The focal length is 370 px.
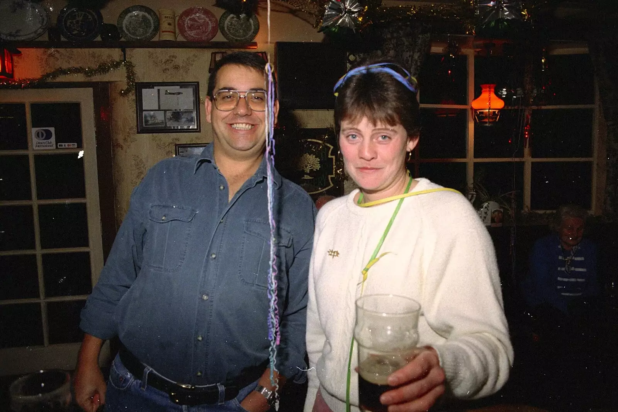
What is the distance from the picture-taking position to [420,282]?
1092 millimetres

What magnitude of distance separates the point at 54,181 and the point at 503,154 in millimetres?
5634

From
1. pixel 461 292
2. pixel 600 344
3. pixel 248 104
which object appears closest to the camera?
pixel 461 292

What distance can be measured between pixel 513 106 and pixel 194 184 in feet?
16.2

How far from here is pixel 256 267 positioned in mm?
1545

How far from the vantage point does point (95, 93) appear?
12.9 feet

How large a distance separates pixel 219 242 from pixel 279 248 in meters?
0.25

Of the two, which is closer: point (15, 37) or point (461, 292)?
point (461, 292)

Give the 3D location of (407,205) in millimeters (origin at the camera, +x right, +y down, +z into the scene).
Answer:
(316, -3, 1198)

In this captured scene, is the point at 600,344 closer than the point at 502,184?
Yes

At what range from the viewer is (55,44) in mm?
3816

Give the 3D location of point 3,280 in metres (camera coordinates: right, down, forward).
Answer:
(-3.35, 0.81, 4.10)

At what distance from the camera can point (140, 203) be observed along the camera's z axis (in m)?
1.68

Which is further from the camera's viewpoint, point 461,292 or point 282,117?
point 282,117

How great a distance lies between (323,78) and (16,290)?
4.13m

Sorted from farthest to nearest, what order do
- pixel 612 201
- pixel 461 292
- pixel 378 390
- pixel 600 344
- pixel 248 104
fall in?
pixel 612 201
pixel 600 344
pixel 248 104
pixel 461 292
pixel 378 390

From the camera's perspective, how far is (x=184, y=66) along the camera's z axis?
13.1ft

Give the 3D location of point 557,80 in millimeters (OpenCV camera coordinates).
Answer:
(3451, -1743, 5203)

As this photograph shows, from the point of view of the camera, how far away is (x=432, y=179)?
203 inches

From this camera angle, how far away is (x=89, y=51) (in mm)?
3918

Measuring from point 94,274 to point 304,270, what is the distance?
11.5 feet

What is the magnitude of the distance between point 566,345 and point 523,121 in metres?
3.06

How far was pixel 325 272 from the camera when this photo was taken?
1296mm
